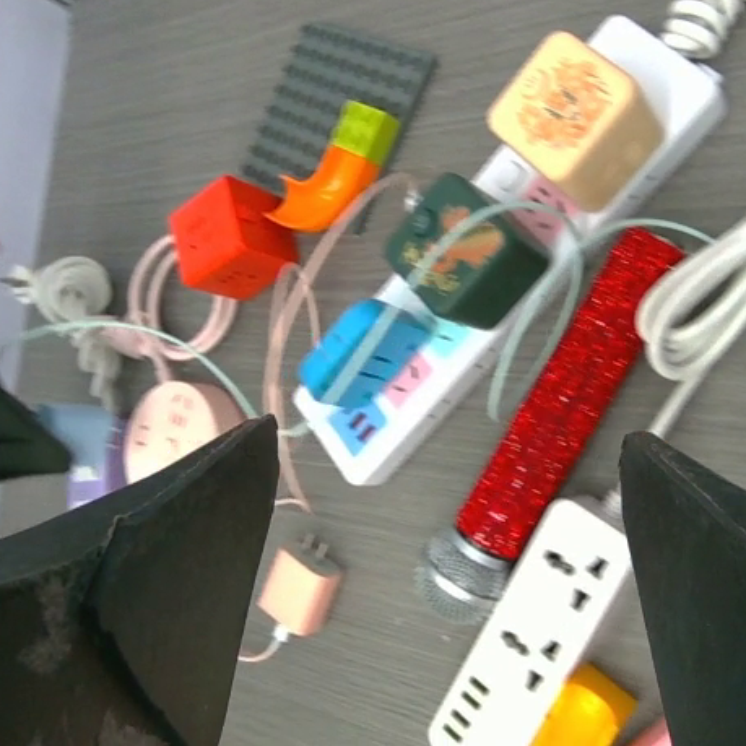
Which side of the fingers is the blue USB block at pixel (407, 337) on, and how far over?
Just about 2.7 centimetres to the left.
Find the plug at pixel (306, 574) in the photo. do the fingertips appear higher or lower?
The fingertips are higher in the photo.
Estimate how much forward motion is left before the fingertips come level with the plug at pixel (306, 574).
Around 9.6 centimetres forward.
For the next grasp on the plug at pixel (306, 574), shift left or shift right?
The plug at pixel (306, 574)? left.
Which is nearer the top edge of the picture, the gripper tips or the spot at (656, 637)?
The gripper tips are closer to the top edge than the spot at (656, 637).
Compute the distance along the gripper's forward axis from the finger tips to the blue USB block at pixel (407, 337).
Close to 18.0 centimetres.
